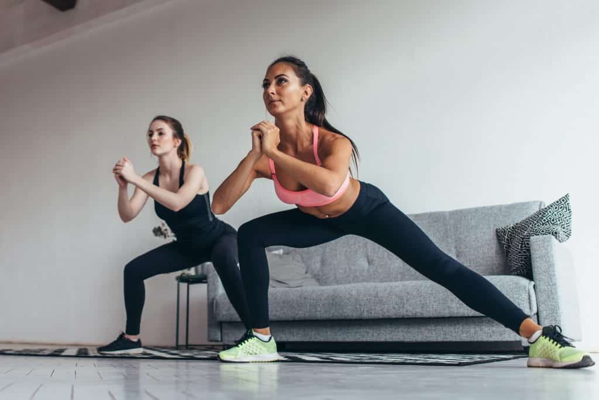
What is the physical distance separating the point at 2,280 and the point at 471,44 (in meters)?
4.68

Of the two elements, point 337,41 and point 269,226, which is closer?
point 269,226

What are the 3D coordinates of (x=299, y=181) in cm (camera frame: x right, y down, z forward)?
(0, -6, 213)

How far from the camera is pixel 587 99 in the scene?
12.4 feet

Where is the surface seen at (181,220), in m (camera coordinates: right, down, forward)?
(-0.60, 0.10, 3.18)

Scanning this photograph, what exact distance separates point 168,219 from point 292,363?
1.21 metres

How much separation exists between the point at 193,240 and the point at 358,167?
1545 millimetres

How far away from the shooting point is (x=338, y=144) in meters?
2.22

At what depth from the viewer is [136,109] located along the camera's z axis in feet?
18.2

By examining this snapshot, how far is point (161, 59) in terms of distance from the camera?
5512 millimetres

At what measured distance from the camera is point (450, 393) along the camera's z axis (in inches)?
46.1

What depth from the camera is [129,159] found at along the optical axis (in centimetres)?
546

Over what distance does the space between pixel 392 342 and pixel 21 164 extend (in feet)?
14.2

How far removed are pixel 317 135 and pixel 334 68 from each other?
2.44m

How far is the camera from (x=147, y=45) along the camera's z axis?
221 inches

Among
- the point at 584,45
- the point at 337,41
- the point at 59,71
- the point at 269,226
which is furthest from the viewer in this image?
the point at 59,71

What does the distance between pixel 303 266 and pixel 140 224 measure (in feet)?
5.84

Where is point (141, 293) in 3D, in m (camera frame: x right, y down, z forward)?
(-0.84, 0.49, 3.32)

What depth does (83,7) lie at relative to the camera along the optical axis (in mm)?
6043

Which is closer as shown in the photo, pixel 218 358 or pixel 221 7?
pixel 218 358

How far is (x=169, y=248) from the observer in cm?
332

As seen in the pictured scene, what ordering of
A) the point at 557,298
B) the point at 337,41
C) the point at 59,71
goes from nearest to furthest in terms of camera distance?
1. the point at 557,298
2. the point at 337,41
3. the point at 59,71

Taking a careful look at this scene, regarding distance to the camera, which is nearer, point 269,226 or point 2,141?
point 269,226
